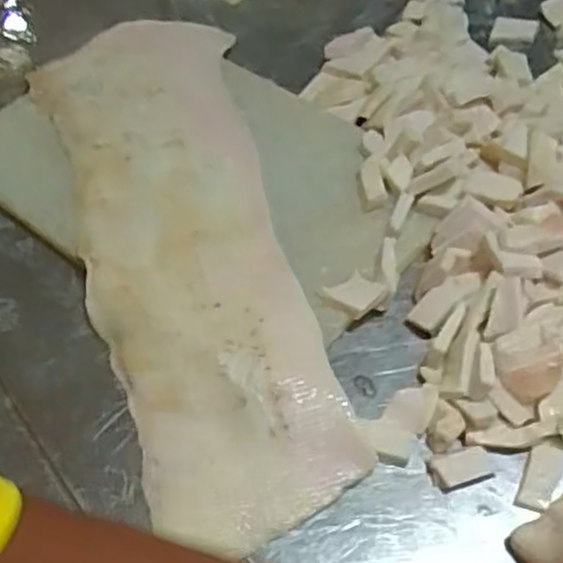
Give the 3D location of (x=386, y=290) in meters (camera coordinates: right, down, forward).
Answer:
(0.087, 0.009, 0.629)

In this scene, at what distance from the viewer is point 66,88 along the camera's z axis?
30.26 inches

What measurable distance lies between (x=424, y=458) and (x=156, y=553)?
0.293 meters

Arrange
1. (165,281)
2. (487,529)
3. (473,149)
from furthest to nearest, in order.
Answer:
(473,149) > (165,281) > (487,529)

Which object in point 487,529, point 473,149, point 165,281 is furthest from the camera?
point 473,149

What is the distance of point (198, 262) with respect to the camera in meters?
0.631

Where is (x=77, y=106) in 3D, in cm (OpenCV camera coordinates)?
(-20.2, -17.1, 74.9)

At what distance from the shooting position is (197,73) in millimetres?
787

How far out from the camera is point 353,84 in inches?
31.36

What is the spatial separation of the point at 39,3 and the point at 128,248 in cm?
48.7

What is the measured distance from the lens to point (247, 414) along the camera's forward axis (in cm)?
57.1

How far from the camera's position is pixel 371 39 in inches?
32.86

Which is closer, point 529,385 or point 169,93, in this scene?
point 529,385

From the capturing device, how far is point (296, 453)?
556 mm

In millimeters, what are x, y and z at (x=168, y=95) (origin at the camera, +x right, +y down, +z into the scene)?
(-113, -183, 762)

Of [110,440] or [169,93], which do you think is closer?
[110,440]

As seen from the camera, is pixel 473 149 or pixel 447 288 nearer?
pixel 447 288

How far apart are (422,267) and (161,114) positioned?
293 millimetres

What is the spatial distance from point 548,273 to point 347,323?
6.47 inches

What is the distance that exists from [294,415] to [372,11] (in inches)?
21.33

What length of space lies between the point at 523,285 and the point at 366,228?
145 millimetres

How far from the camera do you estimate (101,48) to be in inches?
31.85

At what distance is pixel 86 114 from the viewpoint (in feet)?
2.424
